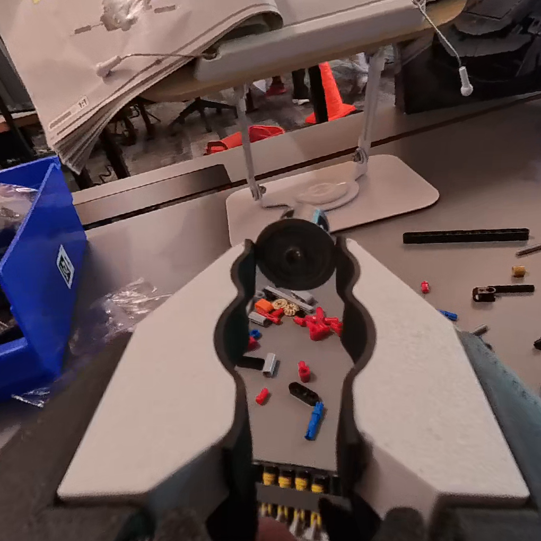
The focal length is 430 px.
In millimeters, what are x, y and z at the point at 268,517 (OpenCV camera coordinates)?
(-1, 114, 191)

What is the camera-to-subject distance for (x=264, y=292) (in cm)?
36.7

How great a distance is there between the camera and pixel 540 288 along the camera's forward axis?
30.0cm

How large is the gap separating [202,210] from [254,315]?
0.820 ft

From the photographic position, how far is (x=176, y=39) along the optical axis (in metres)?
0.35

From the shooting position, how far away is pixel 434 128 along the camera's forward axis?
61.5 cm

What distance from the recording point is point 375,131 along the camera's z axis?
65.5cm

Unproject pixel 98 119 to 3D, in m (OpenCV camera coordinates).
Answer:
(-0.140, -0.124, 0.368)

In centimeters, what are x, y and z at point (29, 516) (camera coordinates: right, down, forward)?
(-3.4, 3.5, 6.1)

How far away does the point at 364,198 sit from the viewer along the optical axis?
472 mm

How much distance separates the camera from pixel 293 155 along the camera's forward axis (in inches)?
25.44

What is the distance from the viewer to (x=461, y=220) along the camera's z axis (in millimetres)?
398

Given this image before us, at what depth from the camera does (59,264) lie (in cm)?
41.2
